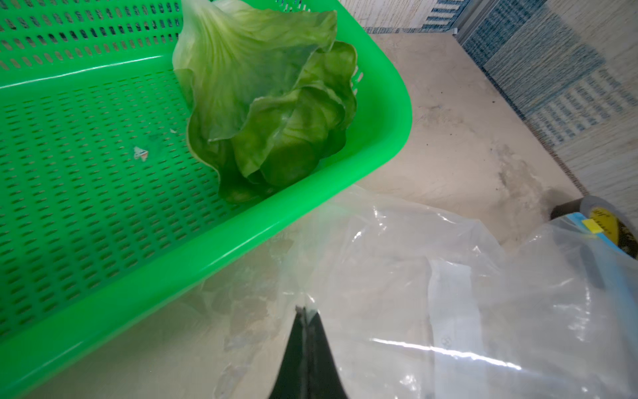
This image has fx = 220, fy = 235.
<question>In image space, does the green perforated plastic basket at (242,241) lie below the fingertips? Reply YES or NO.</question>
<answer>NO</answer>
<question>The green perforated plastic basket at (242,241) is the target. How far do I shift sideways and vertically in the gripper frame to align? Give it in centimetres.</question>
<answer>left 2.9 centimetres and up 2.7 centimetres</answer>
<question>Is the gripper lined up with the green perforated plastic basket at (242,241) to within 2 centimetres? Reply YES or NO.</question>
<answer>NO</answer>
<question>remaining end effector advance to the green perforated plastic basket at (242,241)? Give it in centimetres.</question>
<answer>1.5 centimetres</answer>
